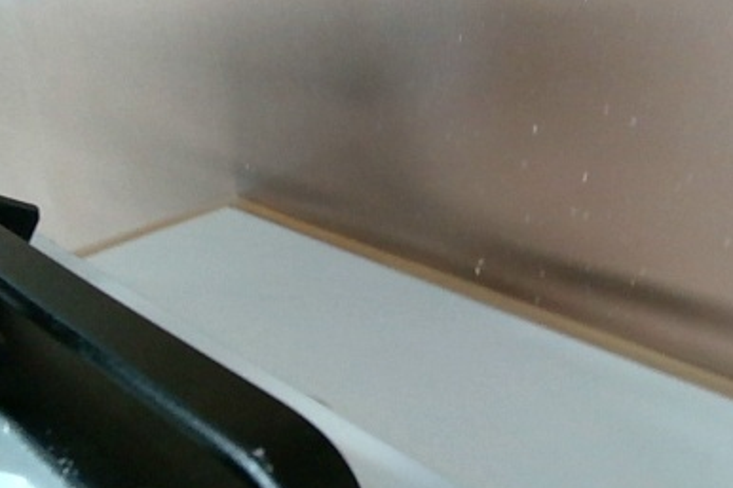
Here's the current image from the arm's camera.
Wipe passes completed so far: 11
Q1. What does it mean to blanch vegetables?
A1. Boil briefly, then cool in ice water

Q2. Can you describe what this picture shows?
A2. A pale flat surface with a tan strip along its back edge meets a shiny, speckled metallic-looking wall, with part of a black object in the foreground.

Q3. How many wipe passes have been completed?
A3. 11 wipe passes have been completed.

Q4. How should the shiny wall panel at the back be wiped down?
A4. Wipe it gently with a soft, damp cloth so the shiny surface doesn't get scratched.

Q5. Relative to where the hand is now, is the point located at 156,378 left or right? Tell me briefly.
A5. Left, as far as I can tell.

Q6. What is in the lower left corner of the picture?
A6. It is a black, glossy object with a rounded corner and a raised rim.

